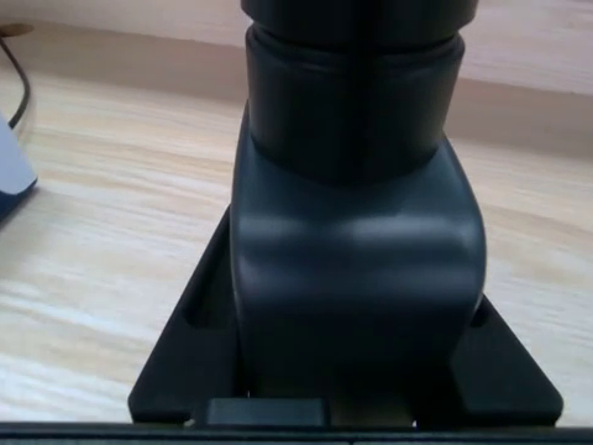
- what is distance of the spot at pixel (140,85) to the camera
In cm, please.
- 38.5cm.
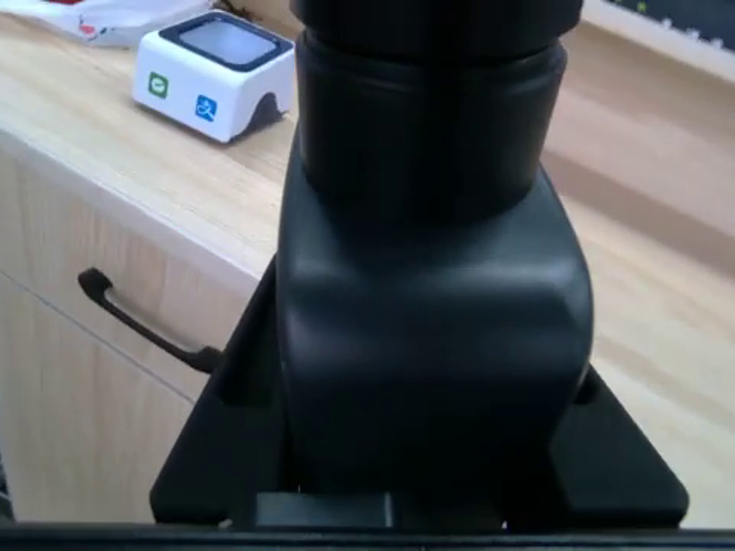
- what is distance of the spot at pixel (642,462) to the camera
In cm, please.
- 7.3cm.
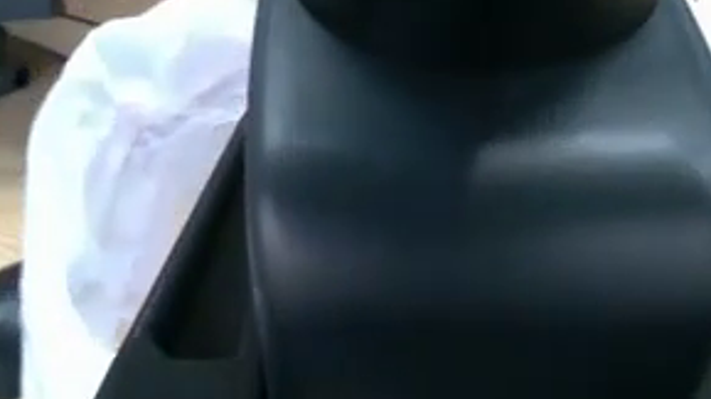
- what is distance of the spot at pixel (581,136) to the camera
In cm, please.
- 6.0cm.
